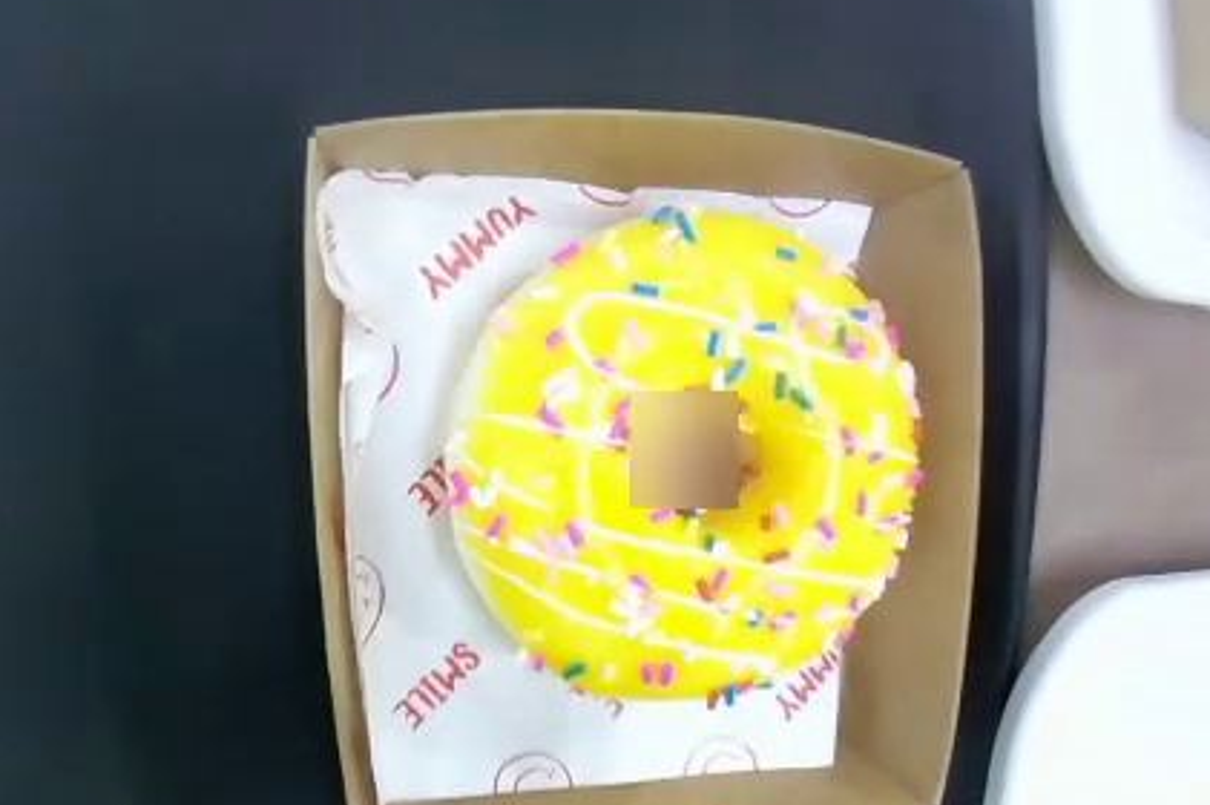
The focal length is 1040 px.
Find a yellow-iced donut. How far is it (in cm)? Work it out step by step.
Location: (731, 579)
Edges: (681, 208), (681, 700)
Apparent size = 700 - 208 = 492 px
Physical size ~ 8.9 cm
Distance = focal length * physical size / apparent size = 1040 * 8.9 / 492 = 18.8 cm
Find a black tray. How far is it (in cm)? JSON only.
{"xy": [70, 392], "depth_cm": 18.8}
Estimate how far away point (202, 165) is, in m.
0.186
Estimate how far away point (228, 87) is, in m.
0.184
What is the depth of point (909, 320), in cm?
20.6
